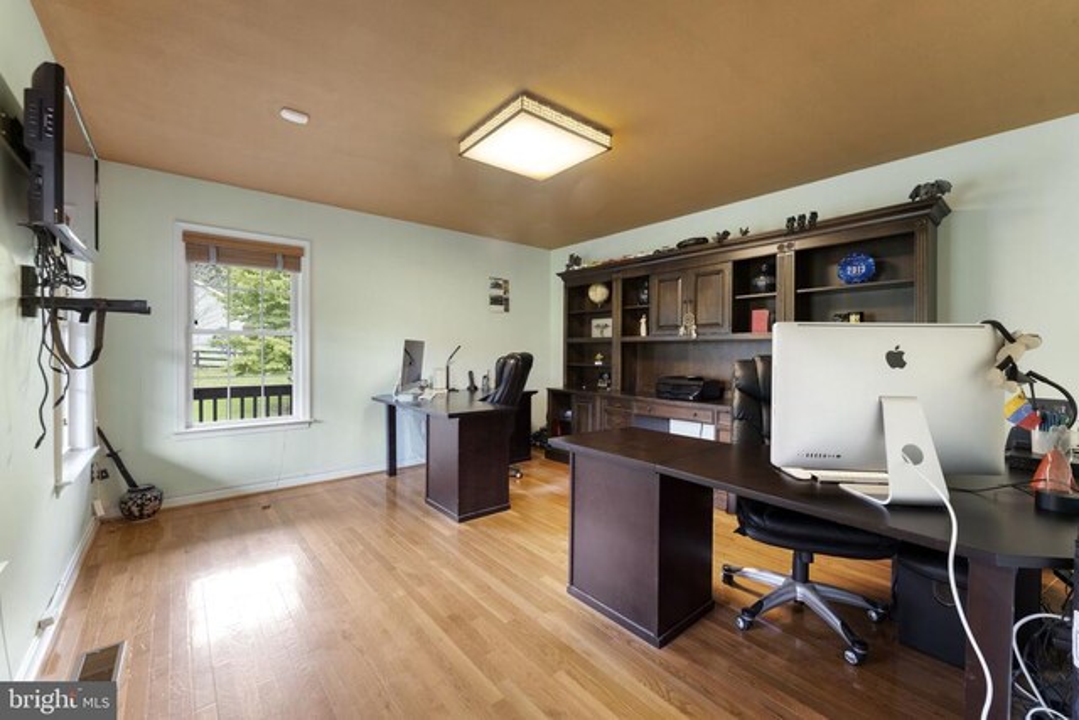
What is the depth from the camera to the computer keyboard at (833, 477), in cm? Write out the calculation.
Edges: (783, 473), (888, 479)
True size across the view ≈ 34.3 cm
Apparent size = sqrt((888 - 783)^2 + (479 - 473)^2) = 105 px
Focal length ≈ 450 px
Depth = focal length * true size / apparent size = 450 * 34.3 / 105 = 147.0 cm
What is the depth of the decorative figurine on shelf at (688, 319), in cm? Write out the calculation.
Edges: (688, 301), (688, 338)
True size across the view ≈ 33.3 cm
Apparent size = 338 - 301 = 37 px
Depth = focal length * true size / apparent size = 450 * 33.3 / 37 = 405.0 cm
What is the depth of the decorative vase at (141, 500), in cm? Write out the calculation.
Edges: (118, 502), (163, 502)
True size across the view ≈ 31.1 cm
Apparent size = 163 - 118 = 45 px
Depth = focal length * true size / apparent size = 450 * 31.1 / 45 = 311.0 cm
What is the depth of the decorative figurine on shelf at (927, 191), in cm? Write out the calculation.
Edges: (908, 194), (952, 187)
True size across the view ≈ 26.2 cm
Apparent size = sqrt((952 - 908)^2 + (194 - 187)^2) = 45 px
Depth = focal length * true size / apparent size = 450 * 26.2 / 45 = 262.0 cm
